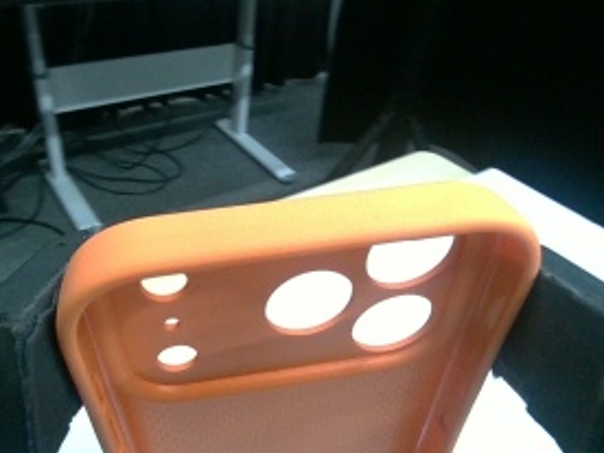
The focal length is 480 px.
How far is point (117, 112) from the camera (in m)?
2.060
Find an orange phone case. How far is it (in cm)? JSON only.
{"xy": [281, 359], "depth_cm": 8.7}
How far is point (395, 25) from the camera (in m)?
1.496
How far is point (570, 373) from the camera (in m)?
0.072
